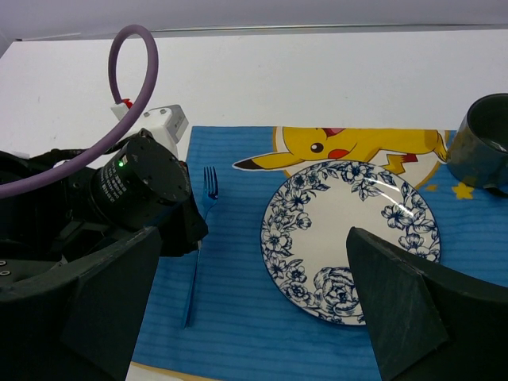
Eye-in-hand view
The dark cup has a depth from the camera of 14.5 inches.
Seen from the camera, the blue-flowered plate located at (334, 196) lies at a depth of 16.9 inches.
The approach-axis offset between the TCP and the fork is 8.8 inches.
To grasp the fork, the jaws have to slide left.
